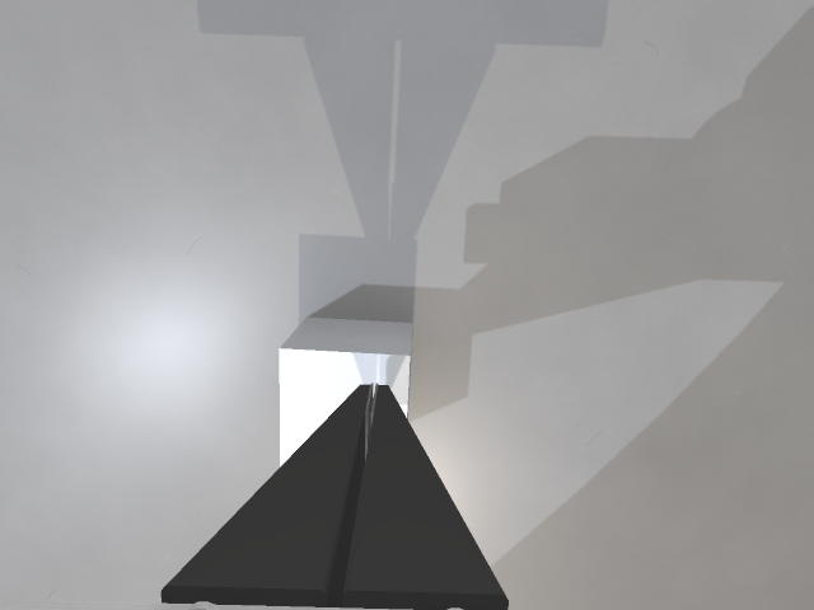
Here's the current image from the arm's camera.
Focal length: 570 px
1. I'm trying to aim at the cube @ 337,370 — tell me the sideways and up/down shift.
Shift it 1.2 cm to the left and 0.7 cm up.
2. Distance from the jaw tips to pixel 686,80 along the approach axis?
Roughly 5.3 cm.
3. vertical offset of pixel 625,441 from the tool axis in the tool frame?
Move 3.7 cm down.
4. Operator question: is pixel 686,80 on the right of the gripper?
Yep.
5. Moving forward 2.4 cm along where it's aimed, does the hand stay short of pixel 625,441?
Yep.
